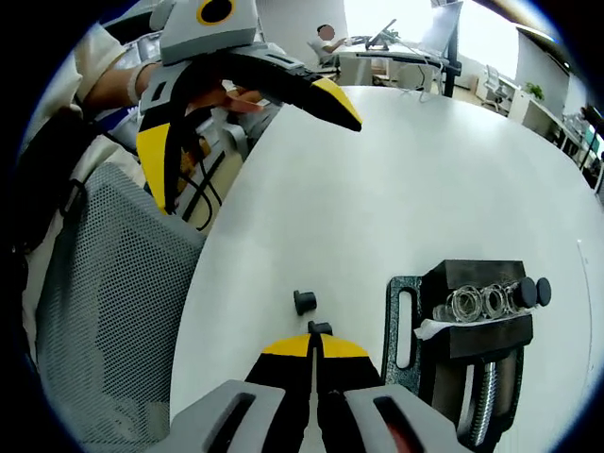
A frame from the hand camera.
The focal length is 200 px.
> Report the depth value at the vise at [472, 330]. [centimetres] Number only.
7.4
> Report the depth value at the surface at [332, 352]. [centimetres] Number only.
8.9
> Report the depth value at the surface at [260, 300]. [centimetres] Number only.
15.1
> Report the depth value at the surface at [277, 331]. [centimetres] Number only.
13.5
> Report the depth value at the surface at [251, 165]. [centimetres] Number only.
25.1
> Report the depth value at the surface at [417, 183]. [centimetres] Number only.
18.7
